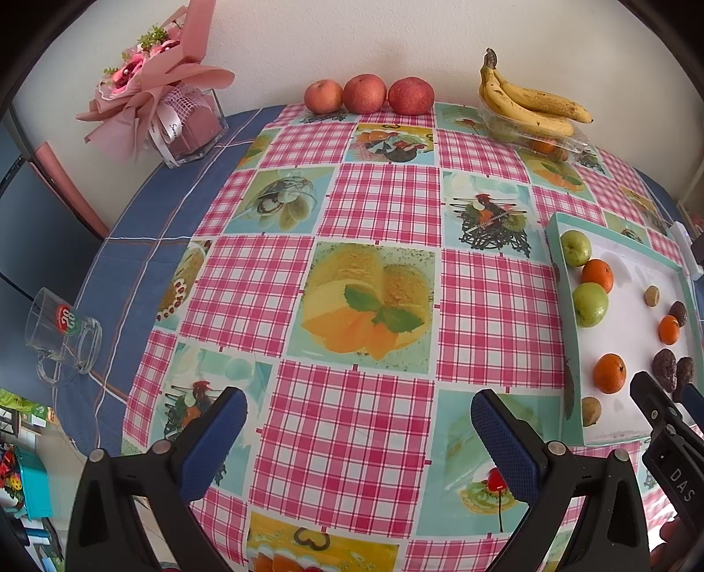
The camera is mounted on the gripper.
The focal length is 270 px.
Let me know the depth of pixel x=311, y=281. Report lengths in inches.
9.5 inches, roughly.
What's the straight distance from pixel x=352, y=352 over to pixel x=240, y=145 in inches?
Close to 16.2 inches.
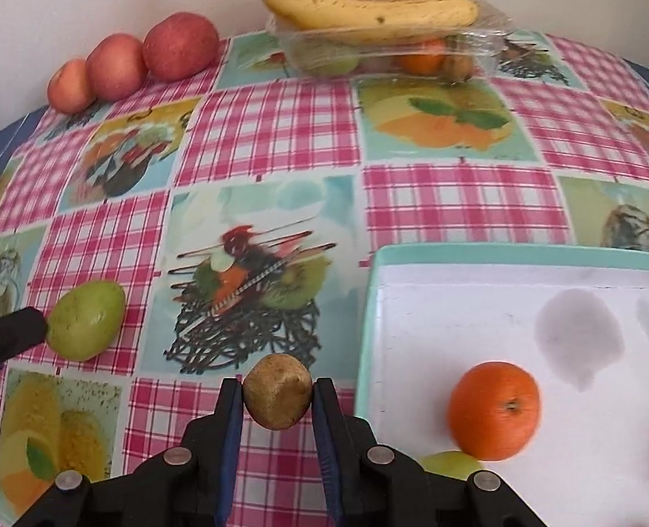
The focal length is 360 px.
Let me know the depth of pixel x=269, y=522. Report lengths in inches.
4.8 inches, roughly.
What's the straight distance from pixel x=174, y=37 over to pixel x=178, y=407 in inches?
Close to 12.5 inches.
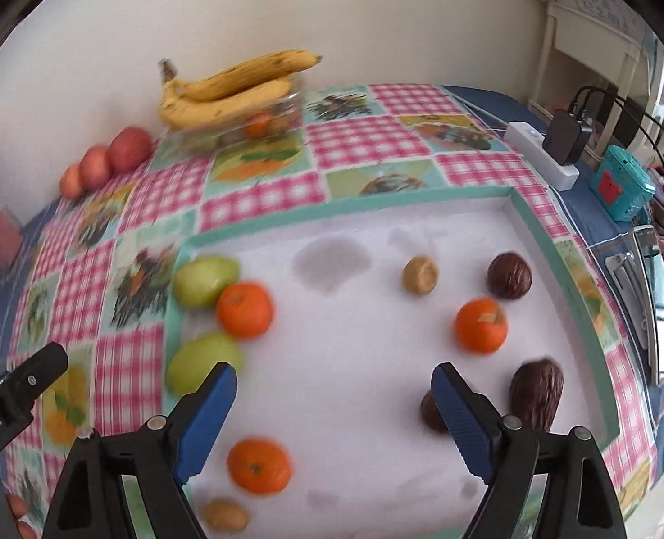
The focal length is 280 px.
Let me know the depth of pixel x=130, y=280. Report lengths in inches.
8.7 inches, roughly.
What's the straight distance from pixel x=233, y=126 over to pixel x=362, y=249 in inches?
Close to 8.6 inches.
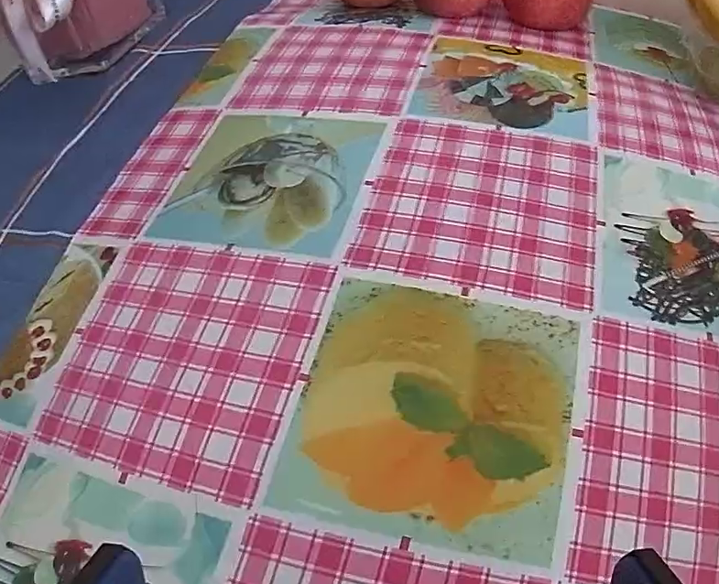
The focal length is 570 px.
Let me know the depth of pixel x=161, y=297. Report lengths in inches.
10.9 inches, roughly.
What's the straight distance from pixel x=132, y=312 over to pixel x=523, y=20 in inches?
Close to 14.7 inches.
